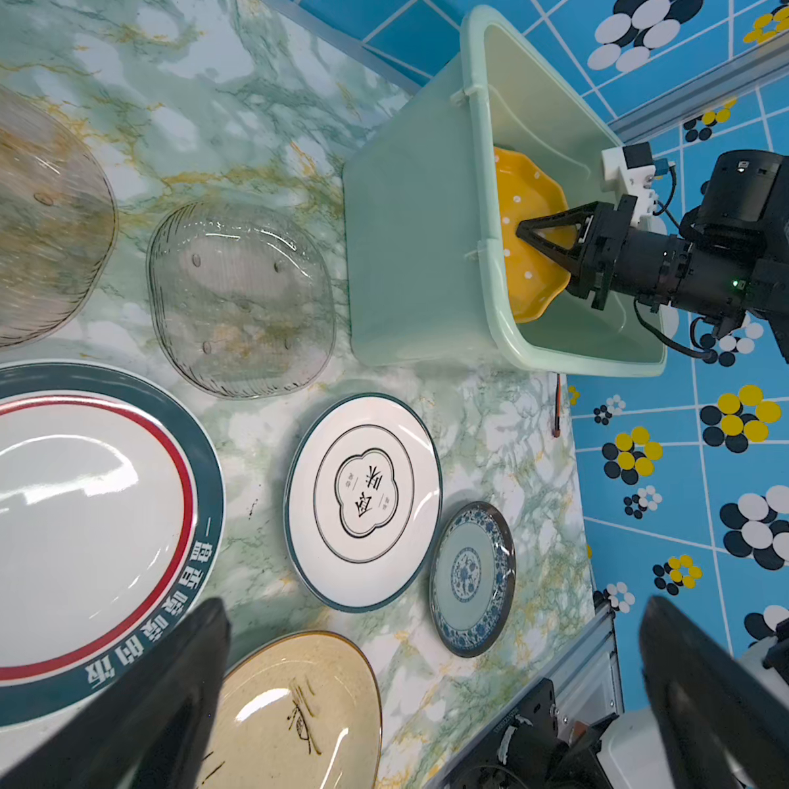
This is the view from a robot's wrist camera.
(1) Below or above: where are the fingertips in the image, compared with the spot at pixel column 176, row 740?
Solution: Above.
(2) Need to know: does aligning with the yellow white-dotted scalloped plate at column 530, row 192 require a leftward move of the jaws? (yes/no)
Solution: No.
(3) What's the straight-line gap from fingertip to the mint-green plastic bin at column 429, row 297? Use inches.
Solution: About 10.2 in.
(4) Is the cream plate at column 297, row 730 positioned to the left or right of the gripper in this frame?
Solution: Left.
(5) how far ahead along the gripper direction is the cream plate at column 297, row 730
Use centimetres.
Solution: About 12.7 cm.
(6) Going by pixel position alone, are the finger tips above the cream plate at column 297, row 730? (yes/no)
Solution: Yes.
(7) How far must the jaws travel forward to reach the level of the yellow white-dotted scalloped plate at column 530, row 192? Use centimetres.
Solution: About 42.3 cm.
